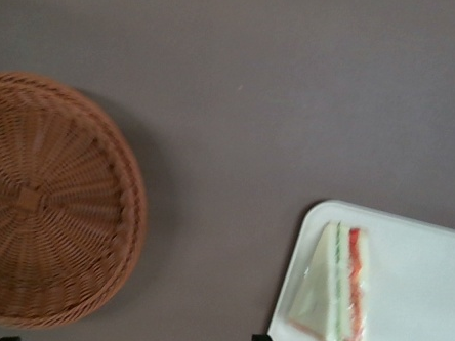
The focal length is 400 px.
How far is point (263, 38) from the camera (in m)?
0.46
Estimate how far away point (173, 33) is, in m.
0.46
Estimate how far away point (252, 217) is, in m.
0.49
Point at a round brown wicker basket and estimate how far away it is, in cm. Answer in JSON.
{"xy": [18, 190], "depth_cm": 48.1}
